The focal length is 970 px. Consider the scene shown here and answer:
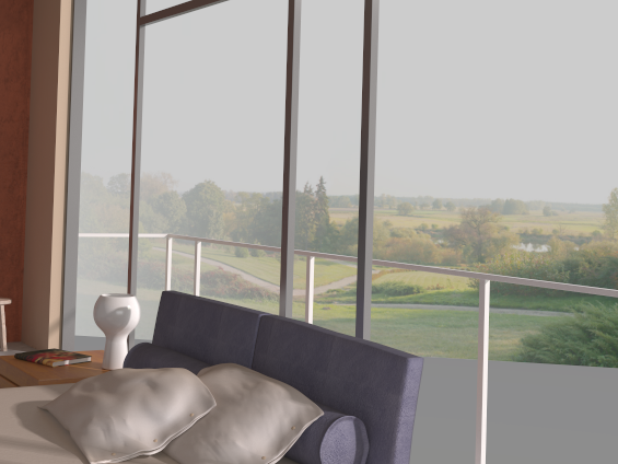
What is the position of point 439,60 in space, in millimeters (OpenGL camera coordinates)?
(3038, 4014, -22858)

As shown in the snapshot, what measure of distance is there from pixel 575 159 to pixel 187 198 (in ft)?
29.8

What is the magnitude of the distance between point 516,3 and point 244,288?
30.3ft

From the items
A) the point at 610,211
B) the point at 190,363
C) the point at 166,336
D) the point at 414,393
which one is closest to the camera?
the point at 414,393

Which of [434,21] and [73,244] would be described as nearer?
[73,244]

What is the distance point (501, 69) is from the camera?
22750 millimetres

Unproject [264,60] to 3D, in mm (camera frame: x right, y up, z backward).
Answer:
(-1076, 4129, -23205)

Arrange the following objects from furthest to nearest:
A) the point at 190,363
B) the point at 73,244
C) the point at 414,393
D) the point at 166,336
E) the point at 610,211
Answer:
1. the point at 610,211
2. the point at 73,244
3. the point at 166,336
4. the point at 190,363
5. the point at 414,393

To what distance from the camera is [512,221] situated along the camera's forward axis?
22.9 metres

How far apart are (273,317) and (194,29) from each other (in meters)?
20.6

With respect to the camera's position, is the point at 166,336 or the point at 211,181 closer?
the point at 166,336

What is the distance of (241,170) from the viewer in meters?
23.4

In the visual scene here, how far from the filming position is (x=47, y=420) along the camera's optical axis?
11.4 feet

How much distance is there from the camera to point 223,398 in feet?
10.5

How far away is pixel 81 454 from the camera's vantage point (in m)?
3.07

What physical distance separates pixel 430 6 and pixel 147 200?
8.23 metres

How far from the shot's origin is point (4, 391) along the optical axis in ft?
12.8

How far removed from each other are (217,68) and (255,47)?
106 centimetres

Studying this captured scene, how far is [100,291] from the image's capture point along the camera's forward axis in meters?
23.8

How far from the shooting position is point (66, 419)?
328 cm

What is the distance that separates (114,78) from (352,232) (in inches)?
274

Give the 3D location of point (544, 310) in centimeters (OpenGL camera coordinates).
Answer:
(532, -175, -2289)

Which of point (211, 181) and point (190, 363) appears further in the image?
point (211, 181)
